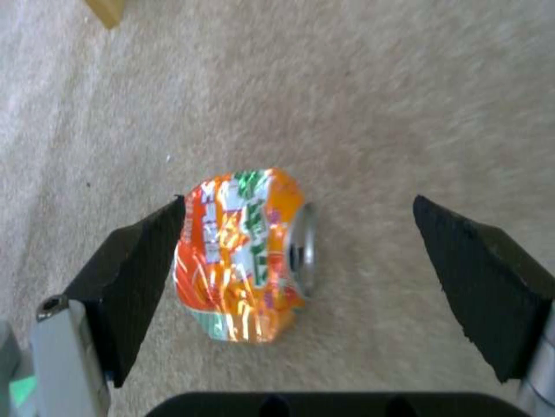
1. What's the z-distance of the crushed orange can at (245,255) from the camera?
Approx. 17.5 cm.
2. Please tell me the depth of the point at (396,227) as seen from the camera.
Approx. 20.4 cm.
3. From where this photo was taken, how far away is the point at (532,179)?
Approx. 18.2 cm.
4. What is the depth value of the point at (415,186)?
Approx. 20.7 cm.
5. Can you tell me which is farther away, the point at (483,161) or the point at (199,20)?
The point at (199,20).
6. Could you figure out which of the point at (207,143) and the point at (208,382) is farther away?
The point at (207,143).
